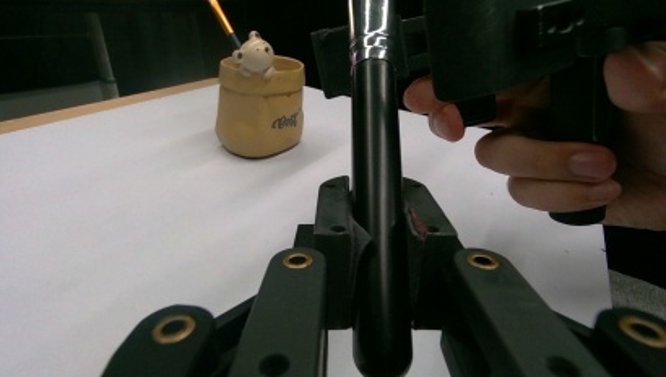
The depth of pixel column 384, row 359 is 7.3 cm.
From the look of it, the brush seen at column 377, row 239 is 7.7 cm from the camera.
Behind pixel column 590, row 72, at a greater camera distance, sits pixel column 142, row 109, by 26.9 cm.
The pot seen at column 262, row 108 has a depth from the camera of 30.2 cm.
Out of pixel column 319, row 138 and pixel column 583, row 104, the one further from the camera is pixel column 319, row 138.
